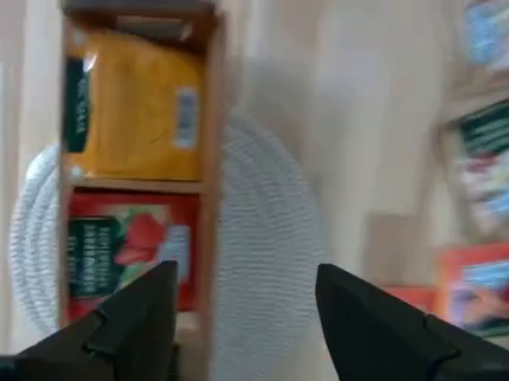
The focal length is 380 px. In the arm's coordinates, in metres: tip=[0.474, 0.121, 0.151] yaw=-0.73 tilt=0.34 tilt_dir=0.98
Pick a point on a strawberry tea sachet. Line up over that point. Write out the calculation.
Strawberry tea sachet: at (131, 230)
Going straight down, the gripper lands at: (247, 243)
Offset right in the image ~ -0.060 m
Offset up in the image ~ 0.010 m
Image right, in the arm's axes = (cos(yaw), sin(yaw)) = (cos(-0.73), sin(-0.73)) = (0.745, -0.667)
Image up, in the arm's axes = (-sin(yaw), cos(yaw)) = (0.667, 0.745)
Move = offset right * image right + offset up * image up = -0.060 * (0.745, -0.667) + 0.010 * (0.667, 0.745) = (-0.038, 0.047) m
Target = tip + move = (0.474, 0.121) + (-0.038, 0.047) = (0.436, 0.168) m
Distance to move = sqrt((-0.038)**2 + 0.047**2) = 0.060 m
Lined up before moving (within 0.02 m)? 0.060 >= 0.02, so no
